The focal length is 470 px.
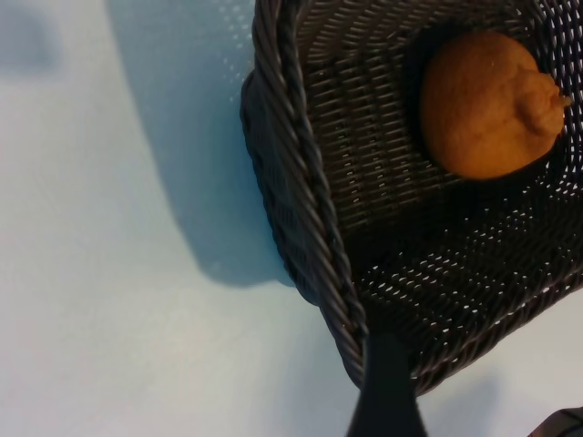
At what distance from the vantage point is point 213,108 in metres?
0.29

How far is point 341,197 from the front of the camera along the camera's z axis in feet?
1.08

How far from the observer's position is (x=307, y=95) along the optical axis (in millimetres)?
306

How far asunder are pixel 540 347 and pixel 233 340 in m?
0.36

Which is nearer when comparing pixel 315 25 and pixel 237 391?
pixel 315 25

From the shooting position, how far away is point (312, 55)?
11.65 inches

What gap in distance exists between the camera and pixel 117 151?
0.26m

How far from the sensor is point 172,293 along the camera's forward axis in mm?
294

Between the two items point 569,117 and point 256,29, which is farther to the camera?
point 569,117

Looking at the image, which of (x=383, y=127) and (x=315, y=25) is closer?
(x=315, y=25)

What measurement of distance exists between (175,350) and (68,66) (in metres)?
0.18

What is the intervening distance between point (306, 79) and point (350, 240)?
0.12 m

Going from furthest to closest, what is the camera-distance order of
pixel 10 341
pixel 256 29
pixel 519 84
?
pixel 519 84, pixel 10 341, pixel 256 29

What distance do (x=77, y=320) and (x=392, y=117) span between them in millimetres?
242

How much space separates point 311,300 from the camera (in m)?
0.30

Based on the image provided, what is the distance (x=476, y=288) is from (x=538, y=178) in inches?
6.24

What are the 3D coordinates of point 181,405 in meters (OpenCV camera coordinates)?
(-0.075, 0.129, 0.308)

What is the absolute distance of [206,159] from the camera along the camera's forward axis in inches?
11.52

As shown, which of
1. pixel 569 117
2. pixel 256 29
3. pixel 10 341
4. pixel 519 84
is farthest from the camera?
pixel 569 117

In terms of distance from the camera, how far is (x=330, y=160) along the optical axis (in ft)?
1.05

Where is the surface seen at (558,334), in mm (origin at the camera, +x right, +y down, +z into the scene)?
(288, 141, 525)

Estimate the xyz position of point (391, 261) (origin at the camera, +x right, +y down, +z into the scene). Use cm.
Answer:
(6.9, 4.1, 34.7)

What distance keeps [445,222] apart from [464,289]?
0.08 meters
